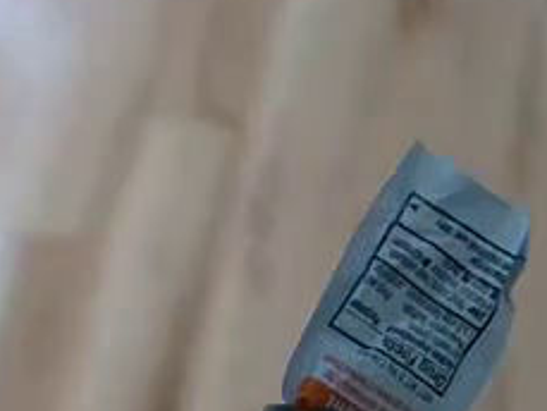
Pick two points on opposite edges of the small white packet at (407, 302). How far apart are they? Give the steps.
Actual size ≈ 2.7 cm
Edges: (341, 265), (501, 355)
Size in pixels = √((501 - 341)² + (355 - 265)²) = 184 px
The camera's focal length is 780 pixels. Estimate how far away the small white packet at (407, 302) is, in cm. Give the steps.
Depth = focal length × actual size / size in pixels = 780 × 2.7 / 184 = 11.4 cm
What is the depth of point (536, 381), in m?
0.213
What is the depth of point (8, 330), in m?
0.285
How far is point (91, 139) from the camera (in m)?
0.302
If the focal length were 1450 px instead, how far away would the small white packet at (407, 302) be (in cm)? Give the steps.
Depth = focal length × actual size / size in pixels = 1450 × 2.7 / 184 = 21.3 cm
